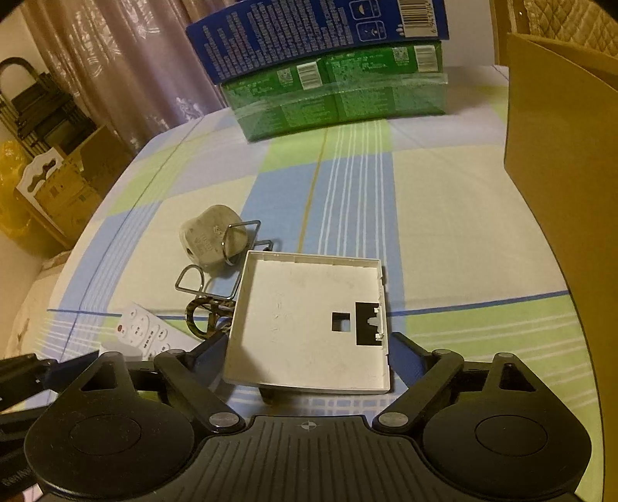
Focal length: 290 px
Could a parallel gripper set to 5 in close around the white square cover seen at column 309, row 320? Yes
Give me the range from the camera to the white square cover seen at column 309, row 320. That's 165 mm.
